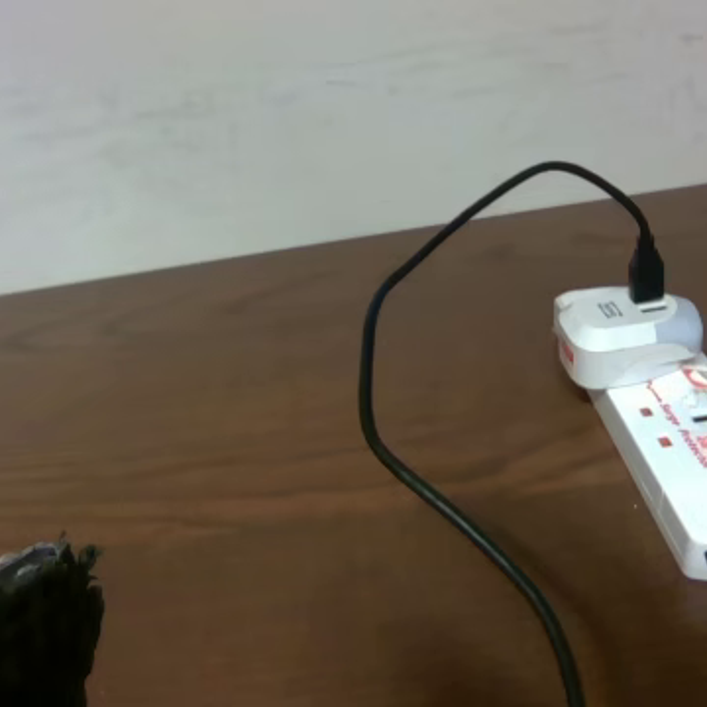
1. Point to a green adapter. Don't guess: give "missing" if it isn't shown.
missing
